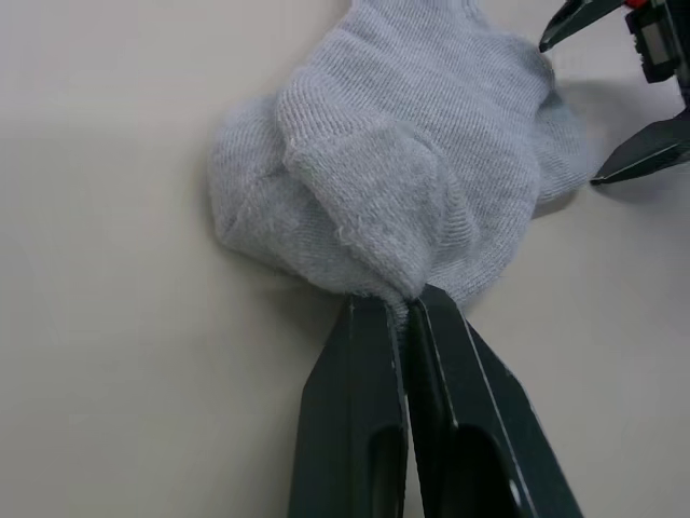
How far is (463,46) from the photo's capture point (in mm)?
146

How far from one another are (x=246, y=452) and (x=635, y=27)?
0.767 ft

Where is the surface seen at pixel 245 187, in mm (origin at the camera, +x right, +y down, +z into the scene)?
(-21, -16, 91)

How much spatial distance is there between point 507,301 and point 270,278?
2.60 inches

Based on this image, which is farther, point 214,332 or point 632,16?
point 632,16

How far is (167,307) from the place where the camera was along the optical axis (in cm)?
9.2

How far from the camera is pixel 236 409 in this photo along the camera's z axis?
8.9 centimetres

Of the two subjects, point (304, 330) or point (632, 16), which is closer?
point (304, 330)

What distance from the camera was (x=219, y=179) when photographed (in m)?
0.098

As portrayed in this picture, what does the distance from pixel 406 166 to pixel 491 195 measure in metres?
0.040

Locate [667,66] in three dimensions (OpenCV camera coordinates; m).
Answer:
(0.143, -0.086, 0.186)

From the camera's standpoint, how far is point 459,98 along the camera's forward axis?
0.407 feet

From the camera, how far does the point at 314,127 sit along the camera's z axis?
8.4 cm

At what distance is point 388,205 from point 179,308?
0.050m

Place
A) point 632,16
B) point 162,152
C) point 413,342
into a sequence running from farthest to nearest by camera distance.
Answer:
1. point 632,16
2. point 162,152
3. point 413,342

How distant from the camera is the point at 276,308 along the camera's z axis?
0.326 ft

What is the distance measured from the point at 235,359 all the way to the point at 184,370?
1.0cm

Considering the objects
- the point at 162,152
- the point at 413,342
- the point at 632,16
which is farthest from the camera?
the point at 632,16

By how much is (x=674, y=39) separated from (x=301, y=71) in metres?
0.172

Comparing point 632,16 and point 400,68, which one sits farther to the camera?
point 632,16

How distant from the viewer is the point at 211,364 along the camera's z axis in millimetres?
91

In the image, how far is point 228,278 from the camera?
9.8 cm

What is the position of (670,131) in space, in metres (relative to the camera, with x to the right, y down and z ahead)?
(0.138, -0.055, 0.178)
